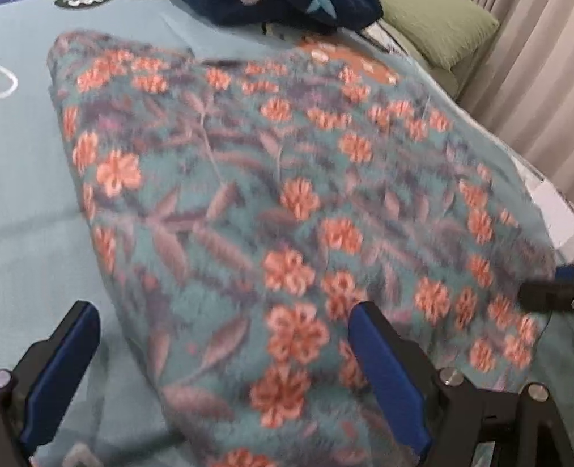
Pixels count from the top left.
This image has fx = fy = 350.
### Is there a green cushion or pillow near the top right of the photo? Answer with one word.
Yes

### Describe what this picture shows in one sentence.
A teal fabric item with an orange and mauve floral pattern lies on a blue-grey surface, with gripper fingers at the bottom of the view and a green cushion at the top right.

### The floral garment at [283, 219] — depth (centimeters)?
13.1

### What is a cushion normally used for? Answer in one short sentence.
It is used to make sitting or resting more comfortable.

